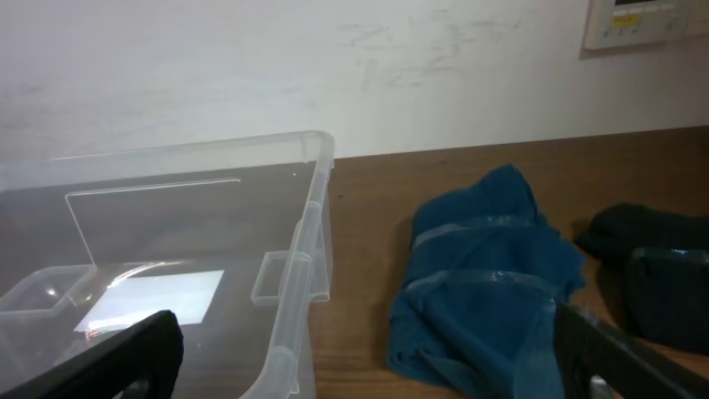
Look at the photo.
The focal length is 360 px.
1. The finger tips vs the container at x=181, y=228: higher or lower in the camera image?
lower
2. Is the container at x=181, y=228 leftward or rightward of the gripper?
left
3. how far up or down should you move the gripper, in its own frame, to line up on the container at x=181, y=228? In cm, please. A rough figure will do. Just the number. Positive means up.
-12
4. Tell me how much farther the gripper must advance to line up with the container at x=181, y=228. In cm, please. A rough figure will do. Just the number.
27
